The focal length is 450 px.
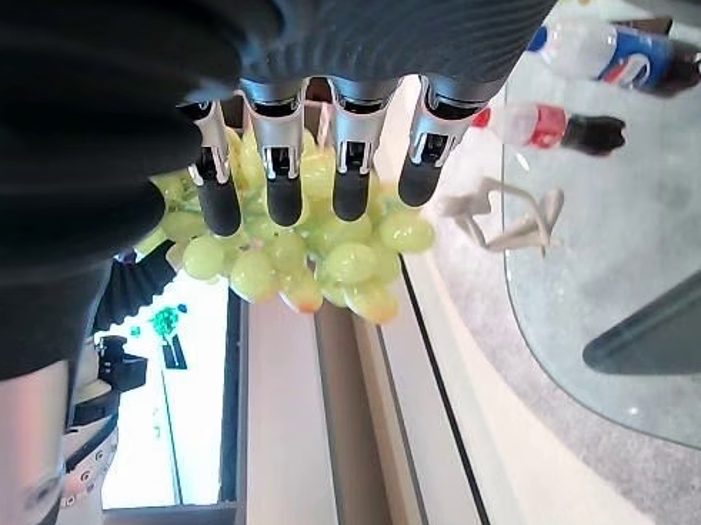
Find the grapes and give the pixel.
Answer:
(294, 257)

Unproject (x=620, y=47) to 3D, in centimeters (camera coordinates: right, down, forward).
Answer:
(29.6, -23.4, 55.1)

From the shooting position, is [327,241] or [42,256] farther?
[327,241]

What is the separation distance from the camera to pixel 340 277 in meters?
0.19

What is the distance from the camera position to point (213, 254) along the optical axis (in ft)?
0.67

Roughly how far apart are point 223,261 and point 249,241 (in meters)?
0.01

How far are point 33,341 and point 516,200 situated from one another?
806mm

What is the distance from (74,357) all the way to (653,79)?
67.1 cm

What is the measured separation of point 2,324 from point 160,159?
1.93 inches

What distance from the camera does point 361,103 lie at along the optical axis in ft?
0.43

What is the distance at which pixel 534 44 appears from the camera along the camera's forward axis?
0.54m

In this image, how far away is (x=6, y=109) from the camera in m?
0.04

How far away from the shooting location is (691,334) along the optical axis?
1.944 feet

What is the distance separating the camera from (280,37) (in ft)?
0.24

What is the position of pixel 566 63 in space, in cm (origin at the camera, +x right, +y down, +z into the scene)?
(24.2, -22.2, 55.9)

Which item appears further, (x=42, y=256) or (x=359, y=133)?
(x=359, y=133)

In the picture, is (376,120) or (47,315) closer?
(47,315)

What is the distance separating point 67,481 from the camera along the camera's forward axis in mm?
321
